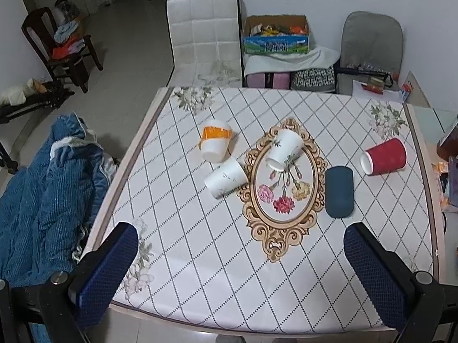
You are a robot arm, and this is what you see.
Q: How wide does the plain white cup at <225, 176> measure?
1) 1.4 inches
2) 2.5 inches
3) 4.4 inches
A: 2
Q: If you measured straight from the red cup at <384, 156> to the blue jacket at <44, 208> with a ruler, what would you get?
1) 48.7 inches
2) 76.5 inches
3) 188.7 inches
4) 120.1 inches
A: 1
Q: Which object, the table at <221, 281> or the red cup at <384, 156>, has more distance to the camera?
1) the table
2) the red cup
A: 2
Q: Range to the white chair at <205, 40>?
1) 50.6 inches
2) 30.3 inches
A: 1
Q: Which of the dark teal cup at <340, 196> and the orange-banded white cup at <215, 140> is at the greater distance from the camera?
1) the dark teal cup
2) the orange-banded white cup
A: 2
